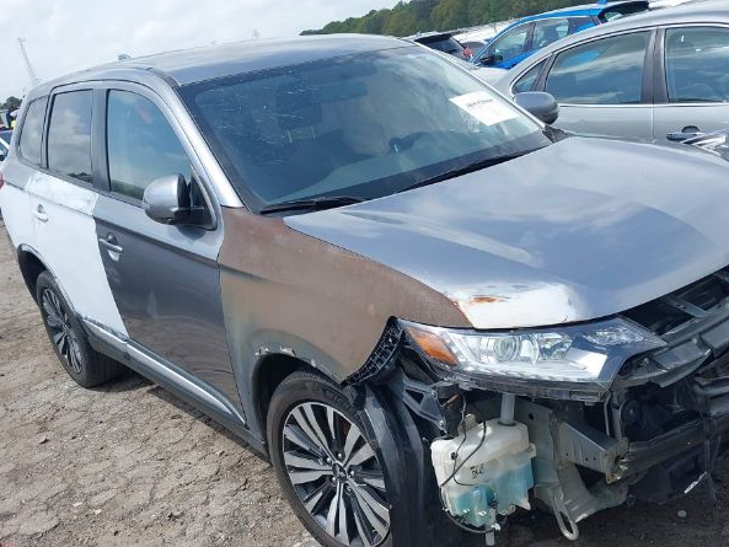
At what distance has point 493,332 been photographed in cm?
251

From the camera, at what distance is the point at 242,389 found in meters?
3.51

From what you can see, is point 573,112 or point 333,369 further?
point 573,112

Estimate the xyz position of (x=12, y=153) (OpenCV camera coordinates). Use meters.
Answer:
(-2.23, -0.76, 5.69)

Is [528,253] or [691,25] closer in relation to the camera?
[528,253]

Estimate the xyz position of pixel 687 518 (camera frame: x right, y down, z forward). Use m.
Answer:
(1.21, 0.92, 3.13)

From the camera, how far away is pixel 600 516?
3.25 meters

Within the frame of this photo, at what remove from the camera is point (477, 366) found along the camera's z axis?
8.19 feet

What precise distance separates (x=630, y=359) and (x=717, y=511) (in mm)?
1086

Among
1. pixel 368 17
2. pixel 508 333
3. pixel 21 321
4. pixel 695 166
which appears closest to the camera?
pixel 508 333

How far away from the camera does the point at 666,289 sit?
2571 millimetres

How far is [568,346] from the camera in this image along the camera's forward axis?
8.05ft

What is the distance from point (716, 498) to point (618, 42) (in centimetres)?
370

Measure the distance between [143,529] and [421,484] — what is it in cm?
170

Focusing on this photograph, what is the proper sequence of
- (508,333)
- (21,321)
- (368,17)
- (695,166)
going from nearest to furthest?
(508,333) → (695,166) → (21,321) → (368,17)

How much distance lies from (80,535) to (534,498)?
87.5 inches

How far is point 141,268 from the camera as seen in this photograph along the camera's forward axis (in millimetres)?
3966

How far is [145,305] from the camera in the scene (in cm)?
407

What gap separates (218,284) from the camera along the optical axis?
343 centimetres

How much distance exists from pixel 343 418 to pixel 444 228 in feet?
2.51

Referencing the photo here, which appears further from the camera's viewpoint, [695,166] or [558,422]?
[695,166]

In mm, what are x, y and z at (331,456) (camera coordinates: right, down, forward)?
(-122, 677, 3173)

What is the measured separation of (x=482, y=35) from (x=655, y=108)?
25260 millimetres
